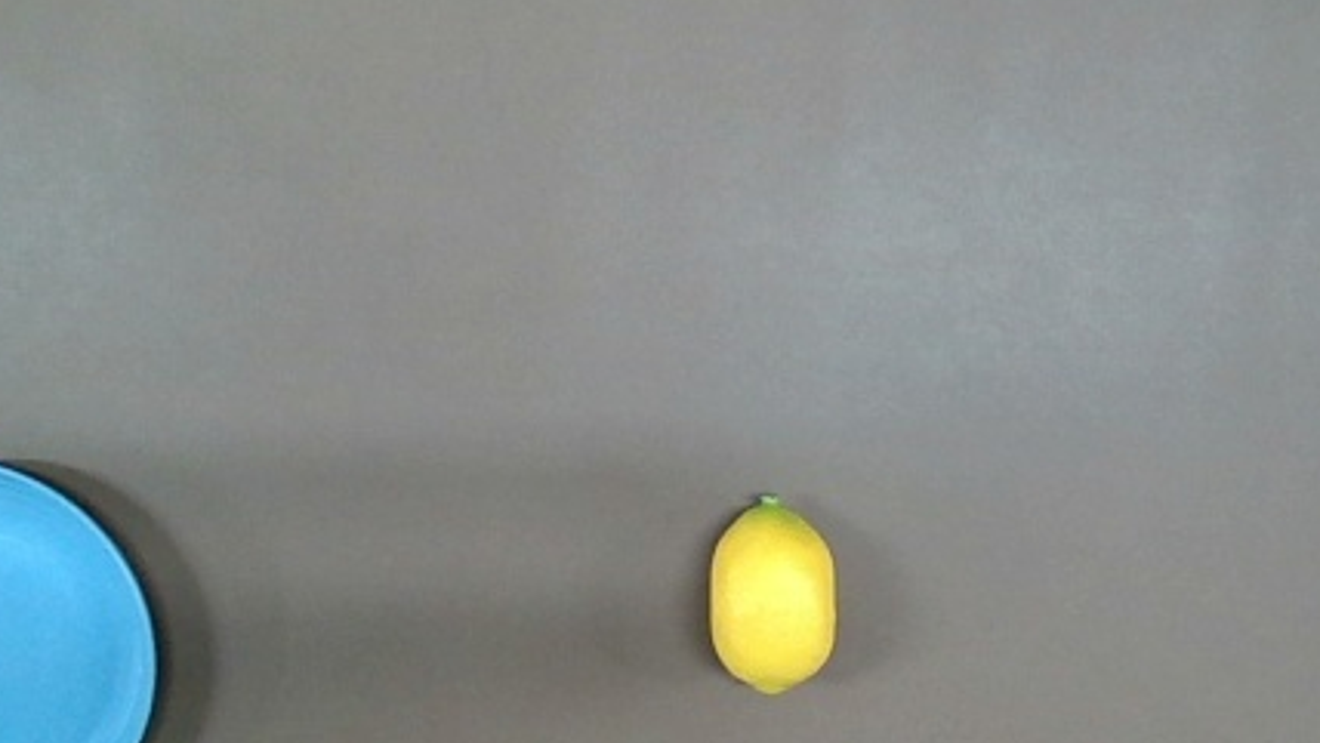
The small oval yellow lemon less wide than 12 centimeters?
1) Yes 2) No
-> 1
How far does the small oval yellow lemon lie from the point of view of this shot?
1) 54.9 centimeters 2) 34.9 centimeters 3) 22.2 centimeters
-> 1
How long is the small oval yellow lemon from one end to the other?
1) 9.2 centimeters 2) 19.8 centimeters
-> 1
